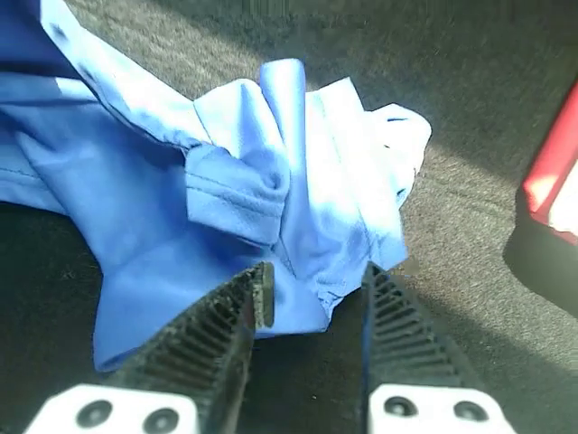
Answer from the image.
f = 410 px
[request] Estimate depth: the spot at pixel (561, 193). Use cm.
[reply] 22.0
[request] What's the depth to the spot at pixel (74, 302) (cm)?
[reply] 25.2
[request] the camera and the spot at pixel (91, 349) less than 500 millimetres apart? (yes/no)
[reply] Yes
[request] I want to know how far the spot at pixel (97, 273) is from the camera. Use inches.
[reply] 9.9
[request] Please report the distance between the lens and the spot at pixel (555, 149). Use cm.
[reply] 23.5
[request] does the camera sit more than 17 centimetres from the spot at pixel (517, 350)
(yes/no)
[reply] Yes
